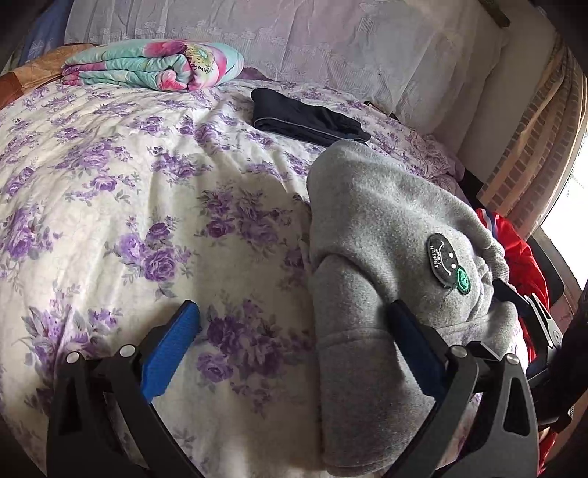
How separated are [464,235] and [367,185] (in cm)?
10.8

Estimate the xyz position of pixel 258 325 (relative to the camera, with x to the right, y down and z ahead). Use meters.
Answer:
(-0.017, 0.044, 0.111)

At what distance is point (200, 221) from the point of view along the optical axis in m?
0.148

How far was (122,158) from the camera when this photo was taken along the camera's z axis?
13.5 cm

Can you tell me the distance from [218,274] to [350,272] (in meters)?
0.073

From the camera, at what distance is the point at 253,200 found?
185 millimetres

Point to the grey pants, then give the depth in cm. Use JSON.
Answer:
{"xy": [379, 228], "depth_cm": 11.8}

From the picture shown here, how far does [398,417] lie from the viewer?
64 mm

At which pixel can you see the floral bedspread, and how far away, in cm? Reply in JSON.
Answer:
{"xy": [129, 191], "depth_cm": 12.7}

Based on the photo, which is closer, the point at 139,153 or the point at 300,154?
the point at 139,153

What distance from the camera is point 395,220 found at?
4.79 inches

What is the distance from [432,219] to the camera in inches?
5.51

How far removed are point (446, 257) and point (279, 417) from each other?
12.9cm

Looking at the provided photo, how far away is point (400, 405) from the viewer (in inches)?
2.65

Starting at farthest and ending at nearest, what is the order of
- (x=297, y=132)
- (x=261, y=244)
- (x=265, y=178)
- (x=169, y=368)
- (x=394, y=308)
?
1. (x=297, y=132)
2. (x=265, y=178)
3. (x=261, y=244)
4. (x=394, y=308)
5. (x=169, y=368)

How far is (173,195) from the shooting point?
154mm

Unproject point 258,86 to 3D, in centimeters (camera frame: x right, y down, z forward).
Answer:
(-10.8, -50.3, 60.7)

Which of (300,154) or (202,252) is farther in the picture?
(300,154)

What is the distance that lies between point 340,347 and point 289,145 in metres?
0.315
